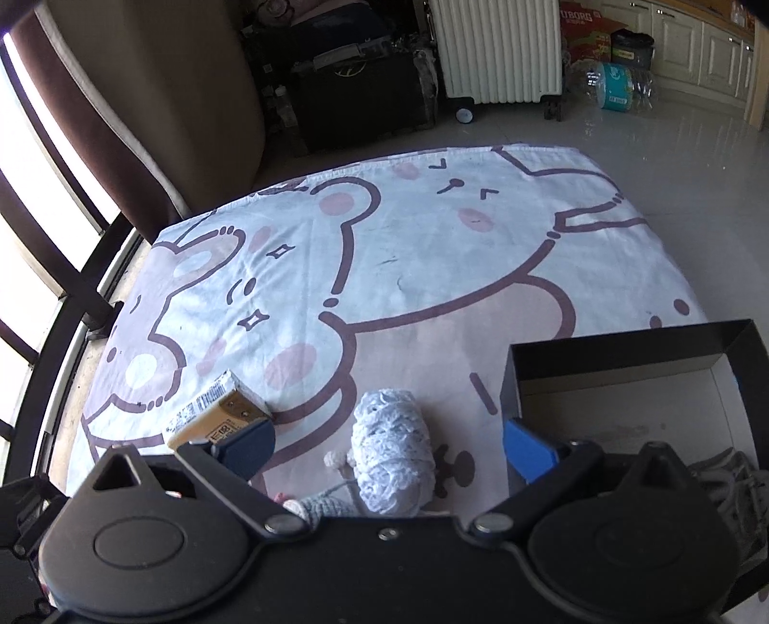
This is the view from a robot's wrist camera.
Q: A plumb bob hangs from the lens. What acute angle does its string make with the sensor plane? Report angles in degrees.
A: 50
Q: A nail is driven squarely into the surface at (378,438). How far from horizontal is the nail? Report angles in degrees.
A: 78
